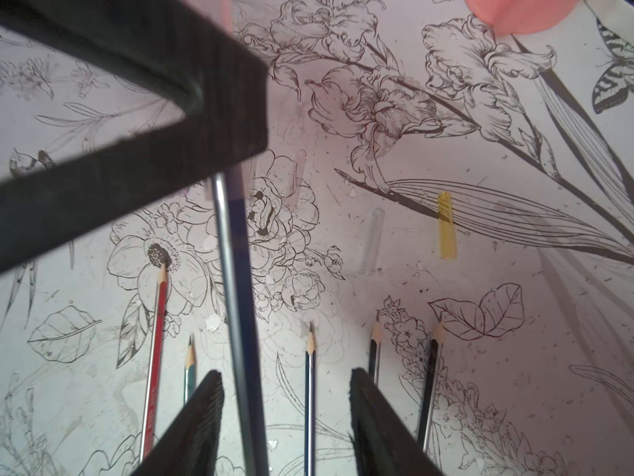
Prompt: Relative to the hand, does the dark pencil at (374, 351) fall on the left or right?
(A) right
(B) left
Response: A

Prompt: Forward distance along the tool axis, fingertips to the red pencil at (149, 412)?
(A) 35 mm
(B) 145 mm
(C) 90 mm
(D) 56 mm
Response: D

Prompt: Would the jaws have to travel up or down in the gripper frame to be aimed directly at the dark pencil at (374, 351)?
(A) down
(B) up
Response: A

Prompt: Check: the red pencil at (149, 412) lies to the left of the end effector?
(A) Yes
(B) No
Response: A

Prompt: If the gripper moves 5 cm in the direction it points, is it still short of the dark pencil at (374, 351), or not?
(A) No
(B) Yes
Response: B

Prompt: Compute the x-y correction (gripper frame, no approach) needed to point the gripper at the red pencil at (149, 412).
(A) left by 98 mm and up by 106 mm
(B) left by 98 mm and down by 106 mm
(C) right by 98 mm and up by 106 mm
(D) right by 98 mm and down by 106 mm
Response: B

